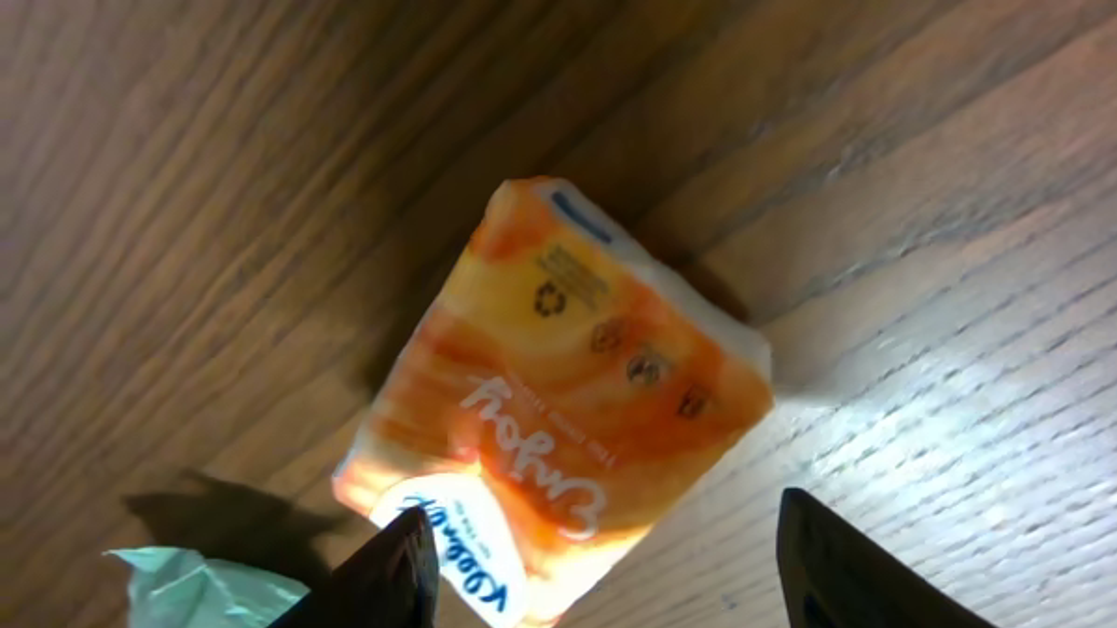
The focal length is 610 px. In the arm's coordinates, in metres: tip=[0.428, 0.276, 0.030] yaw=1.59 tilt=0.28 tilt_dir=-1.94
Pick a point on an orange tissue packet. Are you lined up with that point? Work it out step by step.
Orange tissue packet: at (558, 403)
Spot straight below the gripper: (594, 544)
Gap right in the image ≈ -0.007 m
Gap up in the image ≈ 0.023 m
Image right, in the arm's axes = (cos(yaw), sin(yaw)) = (cos(1.59), sin(1.59)) = (-0.019, 1.000)
Image up, in the arm's axes = (-sin(yaw), cos(yaw)) = (-1.000, -0.019)
Move = gap right × image right + gap up × image up = -0.007 × (-0.019, 1.000) + 0.023 × (-1.000, -0.019) = (-0.023, -0.007) m
Goal = tip + move = (0.428, 0.276) + (-0.023, -0.007) = (0.405, 0.269) m
Distance to move = √((-0.023)² + (-0.007)²) = 0.024 m
Lined up (within 0.02 m)? 0.024 ≥ 0.02, so no
